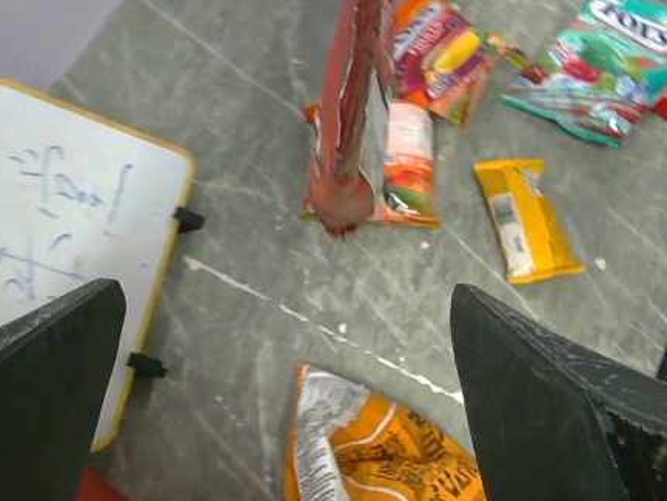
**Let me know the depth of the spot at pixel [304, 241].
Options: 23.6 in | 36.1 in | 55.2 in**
23.6 in

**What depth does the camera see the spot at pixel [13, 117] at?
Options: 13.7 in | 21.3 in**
21.3 in

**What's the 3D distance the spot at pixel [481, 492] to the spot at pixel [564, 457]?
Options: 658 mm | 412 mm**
412 mm

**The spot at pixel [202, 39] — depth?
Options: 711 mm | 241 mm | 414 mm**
711 mm

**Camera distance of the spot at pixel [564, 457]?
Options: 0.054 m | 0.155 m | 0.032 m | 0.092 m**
0.092 m

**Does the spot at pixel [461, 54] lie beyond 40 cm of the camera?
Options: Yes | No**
Yes

